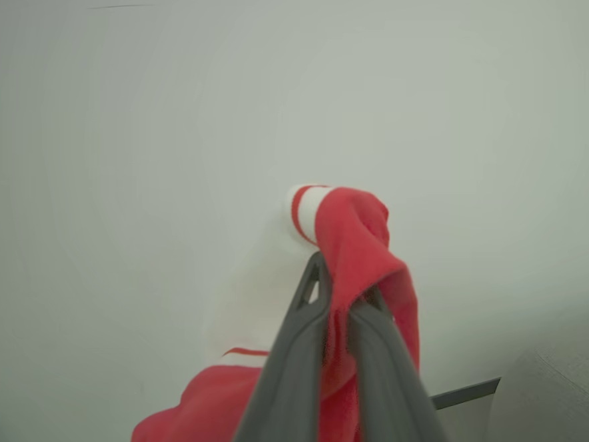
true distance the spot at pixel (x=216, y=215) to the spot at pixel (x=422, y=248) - 17 inches
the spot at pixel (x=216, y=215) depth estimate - 24 inches
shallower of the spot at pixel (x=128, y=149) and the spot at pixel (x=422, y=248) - The spot at pixel (x=128, y=149)
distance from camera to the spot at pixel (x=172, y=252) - 24 inches
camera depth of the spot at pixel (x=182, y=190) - 24 inches
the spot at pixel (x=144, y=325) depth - 25 inches
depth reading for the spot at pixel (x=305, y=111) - 23 inches
